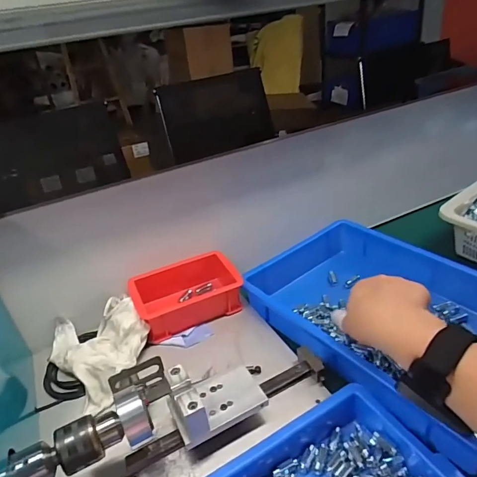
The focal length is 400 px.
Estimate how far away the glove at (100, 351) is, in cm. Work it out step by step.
Endpoints: (48, 360), (134, 306)
Actual size ≈ 13.4 cm
Size in pixels = √((134 - 48)² + (360 - 306)²) = 102 px
Distance from the camera = focal length × actual size / size in pixels = 400 × 13.4 / 102 = 52.5 cm
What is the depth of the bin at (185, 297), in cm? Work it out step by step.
Endpoints: (137, 312), (239, 273)
Actual size ≈ 16.0 cm
Size in pixels = √((239 - 137)² + (312 - 273)²) = 109 px
Distance from the camera = focal length × actual size / size in pixels = 400 × 16.0 / 109 = 58.7 cm
